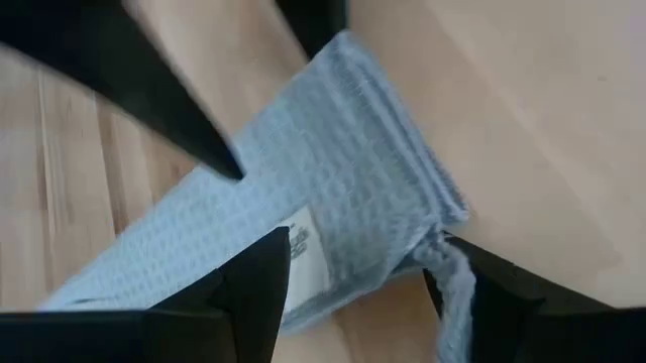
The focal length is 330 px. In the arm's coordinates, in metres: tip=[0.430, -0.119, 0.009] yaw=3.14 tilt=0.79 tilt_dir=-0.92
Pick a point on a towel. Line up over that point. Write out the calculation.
Towel: at (346, 180)
Going straight down, the gripper lands at: (367, 240)
Offset right in the image: about -0.007 m
Offset up in the image: about 0.022 m
Image right, in the arm's axes = (cos(yaw), sin(yaw)) = (cos(3.14), sin(3.14)) = (-1.000, 0.002)
Image up, in the arm's axes = (-sin(yaw), cos(yaw)) = (-0.002, -1.000)
Move = offset right * image right + offset up * image up = -0.007 * (-1.000, 0.002) + 0.022 * (-0.002, -1.000) = (0.007, -0.022) m
New position = tip + move = (0.430, -0.119) + (0.007, -0.022) = (0.437, -0.141) m
Length of the move = sqrt(0.007^2 + (-0.022)^2) = 0.023 m
Lined up before the move (within 0.02 m)? 0.023 >= 0.02, so no
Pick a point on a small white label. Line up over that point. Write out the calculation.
Small white label: at (308, 268)
Going straight down, the gripper lands at: (367, 240)
Offset right in the image: about -0.025 m
Offset up in the image: about -0.010 m
Image right, in the arm's axes = (cos(yaw), sin(yaw)) = (cos(3.14), sin(3.14)) = (-1.000, 0.002)
Image up, in the arm's axes = (-sin(yaw), cos(yaw)) = (-0.002, -1.000)
Move = offset right * image right + offset up * image up = -0.025 * (-1.000, 0.002) + (-0.010) * (-0.002, -1.000) = (0.025, 0.010) m
New position = tip + move = (0.430, -0.119) + (0.025, 0.010) = (0.455, -0.109) m
Length of the move = sqrt(0.025^2 + 0.010^2) = 0.027 m
Lined up before the move (within 0.02 m)? 0.027 >= 0.02, so no
